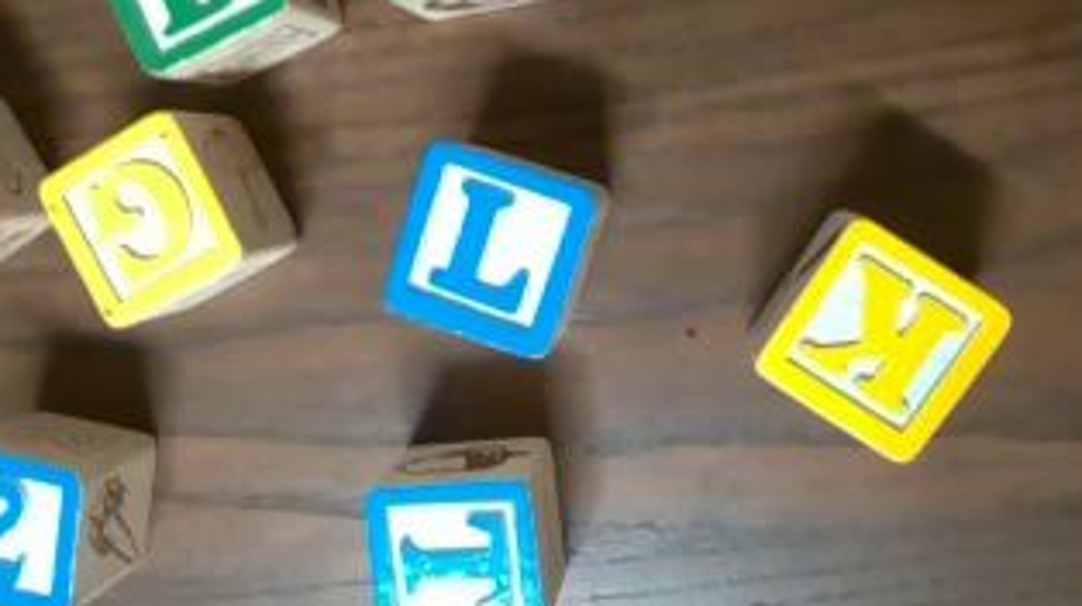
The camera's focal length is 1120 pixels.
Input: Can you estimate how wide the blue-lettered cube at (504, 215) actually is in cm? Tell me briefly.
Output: Maybe 3 cm.
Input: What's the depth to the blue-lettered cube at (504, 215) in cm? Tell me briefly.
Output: 19 cm or so.
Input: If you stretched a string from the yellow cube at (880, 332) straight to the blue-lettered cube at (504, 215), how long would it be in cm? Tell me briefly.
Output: Close to 6 cm.
